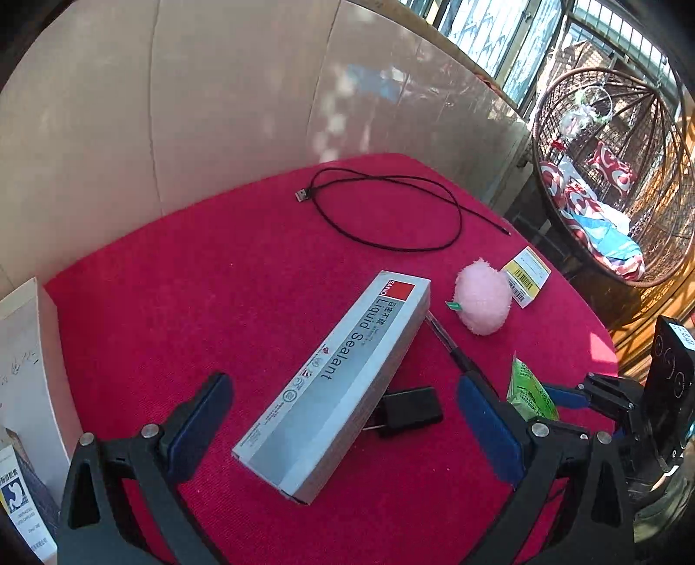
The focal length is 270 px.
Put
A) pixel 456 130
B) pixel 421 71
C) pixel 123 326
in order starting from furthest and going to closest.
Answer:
pixel 456 130, pixel 421 71, pixel 123 326

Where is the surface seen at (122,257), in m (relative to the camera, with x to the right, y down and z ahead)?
(-0.207, -0.034, 0.184)

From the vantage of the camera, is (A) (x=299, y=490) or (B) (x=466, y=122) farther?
(B) (x=466, y=122)

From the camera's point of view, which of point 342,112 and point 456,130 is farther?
point 456,130

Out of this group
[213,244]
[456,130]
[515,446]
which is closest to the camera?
[515,446]

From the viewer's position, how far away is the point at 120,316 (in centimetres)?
15.6

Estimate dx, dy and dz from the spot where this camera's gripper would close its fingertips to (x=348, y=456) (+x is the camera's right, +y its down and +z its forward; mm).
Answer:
(3, 69, 17)

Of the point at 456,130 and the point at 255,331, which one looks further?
the point at 456,130

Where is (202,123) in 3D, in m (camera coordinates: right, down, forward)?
(-0.137, -0.165, 0.194)

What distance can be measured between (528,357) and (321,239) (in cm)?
25.6

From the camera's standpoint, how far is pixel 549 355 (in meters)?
0.246

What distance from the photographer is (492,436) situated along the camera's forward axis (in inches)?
2.87

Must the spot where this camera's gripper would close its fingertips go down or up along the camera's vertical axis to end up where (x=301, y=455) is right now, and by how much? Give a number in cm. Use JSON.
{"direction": "down", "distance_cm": 4.5}

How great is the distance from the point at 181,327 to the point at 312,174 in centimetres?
26.2

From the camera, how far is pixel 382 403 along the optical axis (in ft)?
0.535

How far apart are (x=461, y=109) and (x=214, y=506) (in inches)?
34.23

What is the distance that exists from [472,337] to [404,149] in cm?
45.5

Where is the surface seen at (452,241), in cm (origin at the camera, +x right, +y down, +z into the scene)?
(13.7, -6.7, 31.7)

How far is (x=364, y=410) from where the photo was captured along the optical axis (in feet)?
0.471

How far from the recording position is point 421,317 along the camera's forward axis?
194mm

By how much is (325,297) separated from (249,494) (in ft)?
0.523

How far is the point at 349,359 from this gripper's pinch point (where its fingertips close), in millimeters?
26

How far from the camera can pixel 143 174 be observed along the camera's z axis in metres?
0.182

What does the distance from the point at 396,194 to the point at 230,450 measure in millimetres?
356

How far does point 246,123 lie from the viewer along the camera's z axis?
0.762ft

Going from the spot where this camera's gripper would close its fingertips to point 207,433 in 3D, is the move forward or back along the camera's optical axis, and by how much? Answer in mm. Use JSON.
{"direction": "back", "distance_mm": 50}

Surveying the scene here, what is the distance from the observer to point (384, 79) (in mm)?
313
